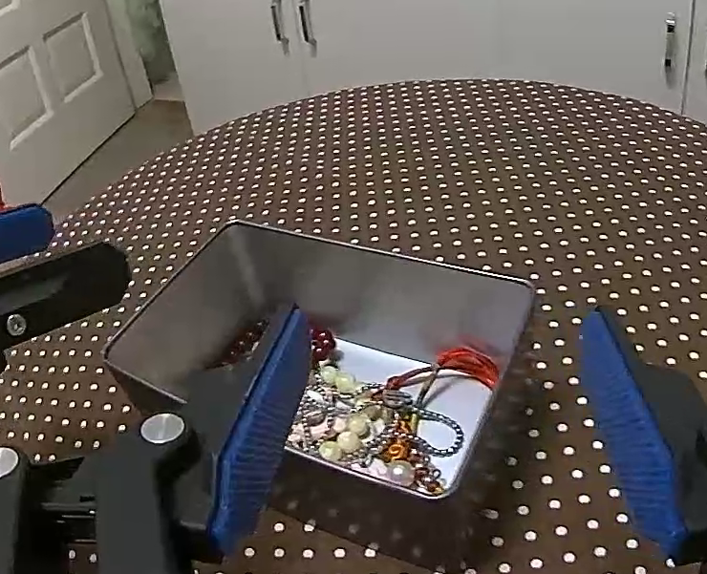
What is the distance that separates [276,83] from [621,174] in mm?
994

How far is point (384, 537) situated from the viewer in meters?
0.192

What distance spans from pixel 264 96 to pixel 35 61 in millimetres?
1073

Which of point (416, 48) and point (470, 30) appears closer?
point (470, 30)

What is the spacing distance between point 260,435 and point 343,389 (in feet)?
0.557

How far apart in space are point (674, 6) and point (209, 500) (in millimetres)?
946

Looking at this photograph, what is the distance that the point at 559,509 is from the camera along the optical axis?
206 mm

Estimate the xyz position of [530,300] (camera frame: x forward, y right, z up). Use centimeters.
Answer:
(19.8, 6.1, -0.6)

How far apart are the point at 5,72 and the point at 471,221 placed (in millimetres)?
1863

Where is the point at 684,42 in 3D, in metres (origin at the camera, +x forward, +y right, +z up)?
(0.762, 0.518, 0.371)

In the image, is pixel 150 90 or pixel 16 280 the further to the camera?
pixel 150 90

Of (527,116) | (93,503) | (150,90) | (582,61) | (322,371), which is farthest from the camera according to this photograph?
(150,90)

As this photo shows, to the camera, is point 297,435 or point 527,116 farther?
point 527,116

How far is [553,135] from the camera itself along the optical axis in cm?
39.6

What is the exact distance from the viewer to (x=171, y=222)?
0.392 m

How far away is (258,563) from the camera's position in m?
0.212

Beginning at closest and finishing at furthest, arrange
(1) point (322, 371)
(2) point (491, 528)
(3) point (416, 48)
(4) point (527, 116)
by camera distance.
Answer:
1. (2) point (491, 528)
2. (1) point (322, 371)
3. (4) point (527, 116)
4. (3) point (416, 48)

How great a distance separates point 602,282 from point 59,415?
0.290m

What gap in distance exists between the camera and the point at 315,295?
0.893 ft

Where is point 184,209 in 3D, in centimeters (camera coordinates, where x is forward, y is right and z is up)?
(40.0, -11.9, 5.0)

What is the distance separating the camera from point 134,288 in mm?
345

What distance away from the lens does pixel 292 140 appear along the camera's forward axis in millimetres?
448

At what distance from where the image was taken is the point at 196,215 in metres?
0.393
